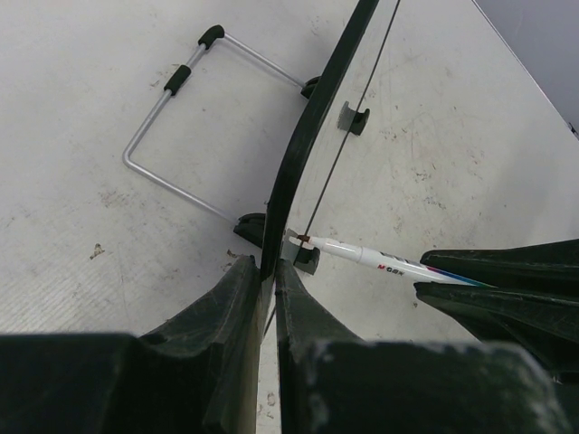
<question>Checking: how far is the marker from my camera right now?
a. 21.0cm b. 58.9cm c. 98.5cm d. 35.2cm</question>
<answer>a</answer>
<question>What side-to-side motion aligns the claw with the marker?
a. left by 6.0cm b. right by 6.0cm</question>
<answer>b</answer>
